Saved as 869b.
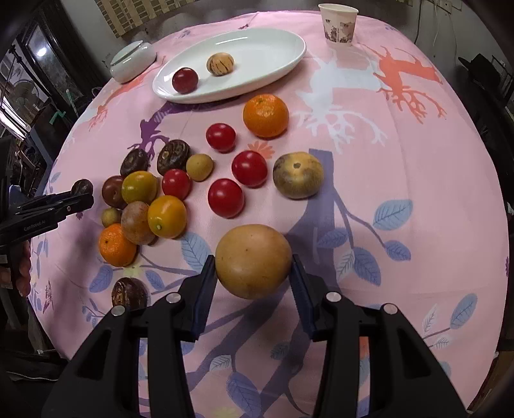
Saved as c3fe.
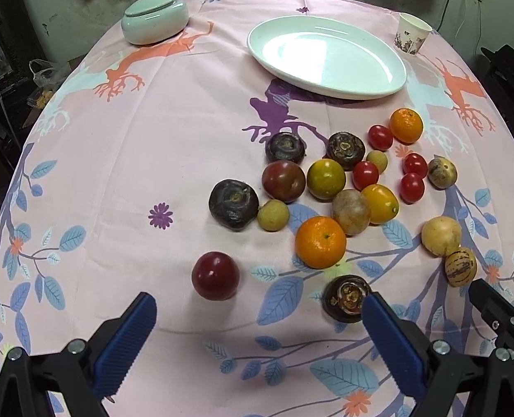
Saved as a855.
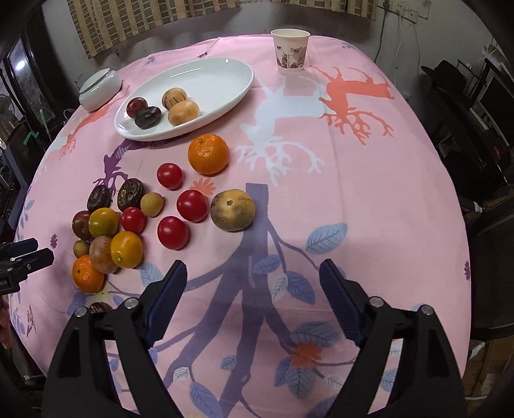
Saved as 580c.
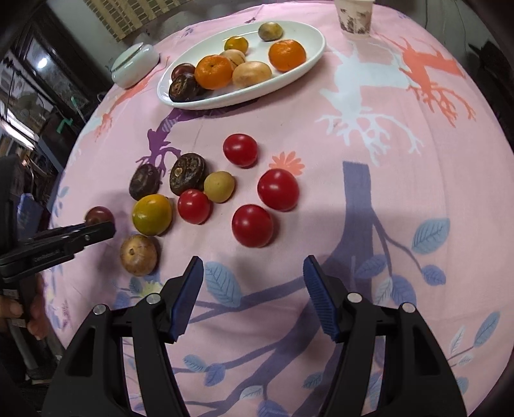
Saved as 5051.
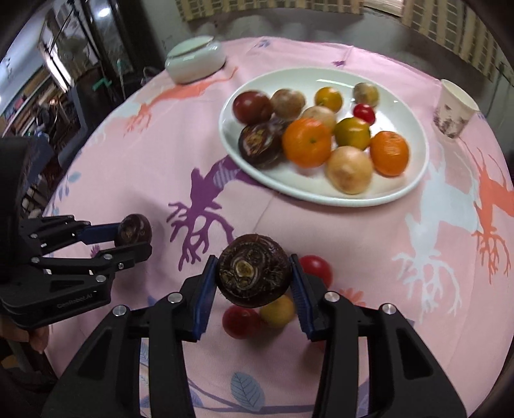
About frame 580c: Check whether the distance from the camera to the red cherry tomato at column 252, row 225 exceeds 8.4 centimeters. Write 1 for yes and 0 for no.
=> 1
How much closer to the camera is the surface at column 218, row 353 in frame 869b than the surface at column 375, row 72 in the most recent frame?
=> 13.2 centimeters
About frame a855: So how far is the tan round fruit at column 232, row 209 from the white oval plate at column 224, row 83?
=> 26.7 centimeters
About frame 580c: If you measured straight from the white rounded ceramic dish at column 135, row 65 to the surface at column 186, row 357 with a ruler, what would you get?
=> 56.1 centimeters
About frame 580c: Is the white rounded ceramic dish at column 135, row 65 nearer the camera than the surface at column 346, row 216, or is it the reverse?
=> the surface at column 346, row 216
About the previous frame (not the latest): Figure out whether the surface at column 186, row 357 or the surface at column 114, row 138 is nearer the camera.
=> the surface at column 186, row 357
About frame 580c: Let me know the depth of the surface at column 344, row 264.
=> 13.1 centimeters
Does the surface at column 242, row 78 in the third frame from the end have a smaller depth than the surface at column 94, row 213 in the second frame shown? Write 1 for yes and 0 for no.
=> 0
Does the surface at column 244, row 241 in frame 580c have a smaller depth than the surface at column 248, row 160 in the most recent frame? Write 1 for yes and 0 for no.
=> 1
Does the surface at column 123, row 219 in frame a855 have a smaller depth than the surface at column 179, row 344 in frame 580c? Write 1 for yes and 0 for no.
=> 0
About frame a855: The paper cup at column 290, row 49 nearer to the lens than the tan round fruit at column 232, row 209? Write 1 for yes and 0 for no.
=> 0
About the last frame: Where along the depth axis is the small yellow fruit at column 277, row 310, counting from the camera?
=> 12.8 centimeters
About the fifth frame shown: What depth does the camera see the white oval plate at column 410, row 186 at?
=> 13.5 centimeters
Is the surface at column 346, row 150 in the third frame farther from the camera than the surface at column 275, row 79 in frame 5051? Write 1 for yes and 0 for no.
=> 0
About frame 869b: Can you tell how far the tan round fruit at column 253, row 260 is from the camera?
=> 9.4 centimeters
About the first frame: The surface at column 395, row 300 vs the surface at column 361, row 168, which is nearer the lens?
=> the surface at column 395, row 300
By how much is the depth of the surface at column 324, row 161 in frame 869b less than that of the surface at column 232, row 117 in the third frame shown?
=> 8.7 centimeters
